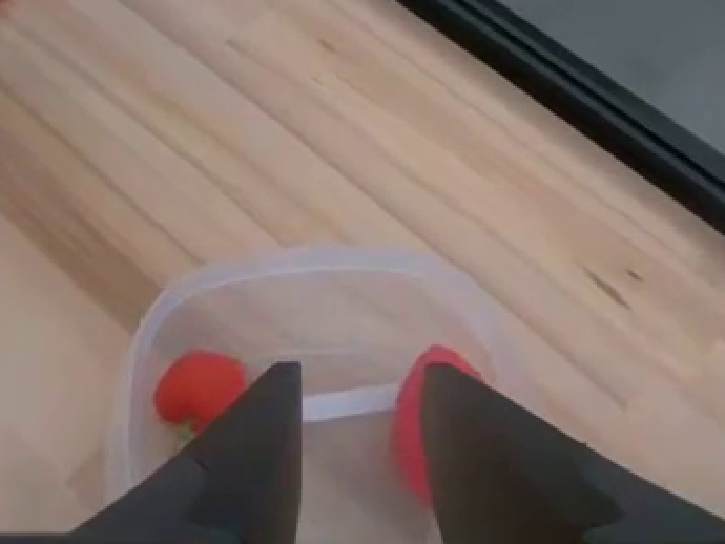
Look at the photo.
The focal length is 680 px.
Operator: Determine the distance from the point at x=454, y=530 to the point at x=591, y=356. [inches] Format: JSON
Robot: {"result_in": 11.7}
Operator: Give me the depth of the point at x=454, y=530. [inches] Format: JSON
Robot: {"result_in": 3.5}
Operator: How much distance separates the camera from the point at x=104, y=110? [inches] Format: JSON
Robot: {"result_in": 14.5}
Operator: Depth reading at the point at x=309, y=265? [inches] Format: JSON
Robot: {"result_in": 13.9}
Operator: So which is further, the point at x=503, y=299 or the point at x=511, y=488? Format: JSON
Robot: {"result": "point at x=503, y=299"}
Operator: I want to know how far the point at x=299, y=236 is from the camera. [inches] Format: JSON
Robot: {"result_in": 14.2}
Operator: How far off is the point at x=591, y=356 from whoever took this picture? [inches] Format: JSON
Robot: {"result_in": 14.5}
